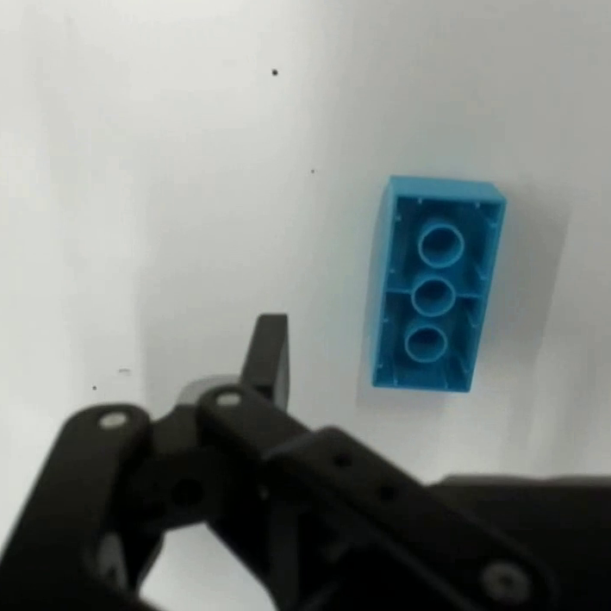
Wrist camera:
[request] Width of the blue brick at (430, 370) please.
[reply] Roughly 34 millimeters.
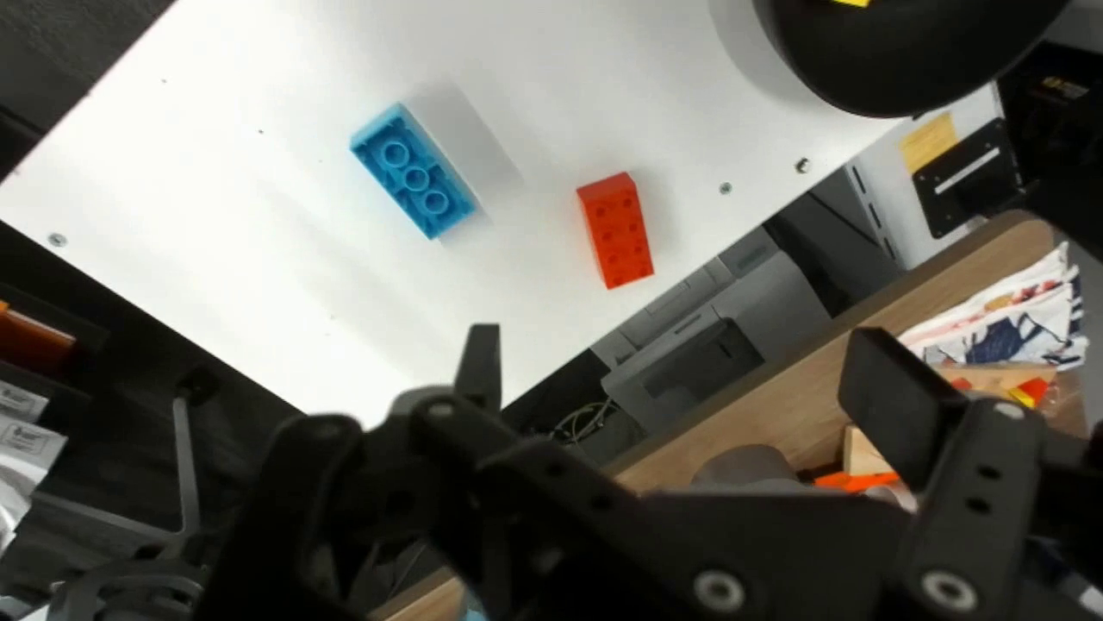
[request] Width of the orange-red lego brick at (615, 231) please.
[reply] Roughly 32 millimeters.
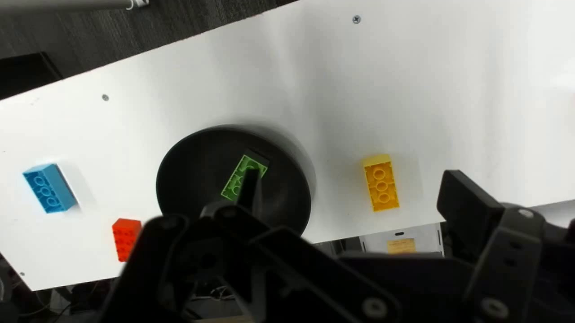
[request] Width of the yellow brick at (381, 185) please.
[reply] Roughly 33 millimeters.
